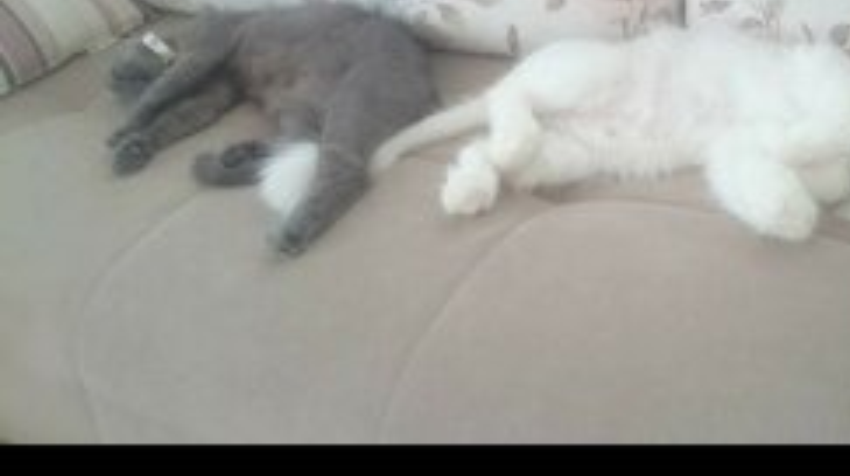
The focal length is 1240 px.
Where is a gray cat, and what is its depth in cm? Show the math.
Position in the image: (295, 92)
Endpoints: (127, 117), (435, 96)
Size in pixels = √((435 − 127)² + (117 − 96)²) = 309 px
Physical size ≈ 31.6 cm
Depth = focal length × physical size ÷ size in pixels = 1240 × 31.6 ÷ 309 = 126.8 cm
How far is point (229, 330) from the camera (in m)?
1.021
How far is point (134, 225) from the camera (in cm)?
112.8
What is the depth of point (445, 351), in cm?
98.7
